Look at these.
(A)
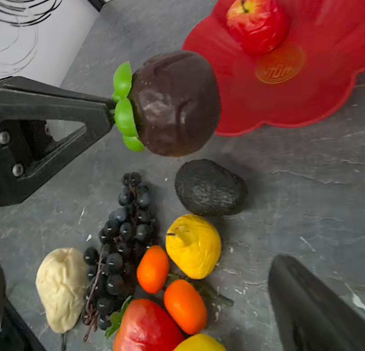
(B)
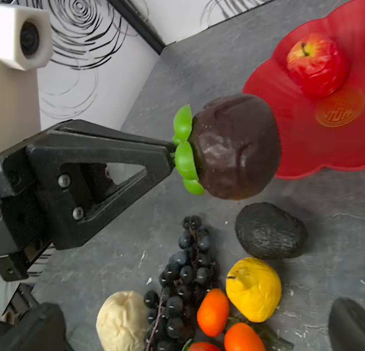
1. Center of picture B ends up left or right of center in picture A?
Left.
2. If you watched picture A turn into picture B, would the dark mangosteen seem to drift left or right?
Right.
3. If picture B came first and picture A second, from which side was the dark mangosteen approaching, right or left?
Right.
